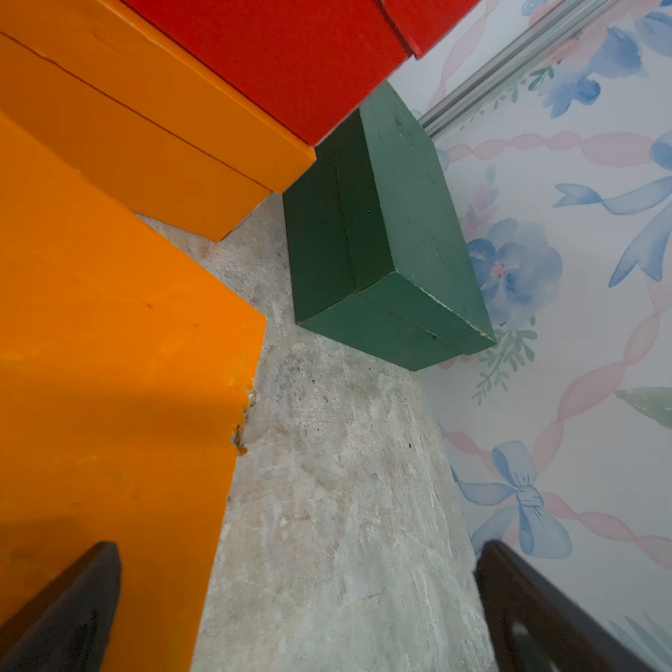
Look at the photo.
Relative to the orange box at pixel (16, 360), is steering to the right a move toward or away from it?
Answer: away from
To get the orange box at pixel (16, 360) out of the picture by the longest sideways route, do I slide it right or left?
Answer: right
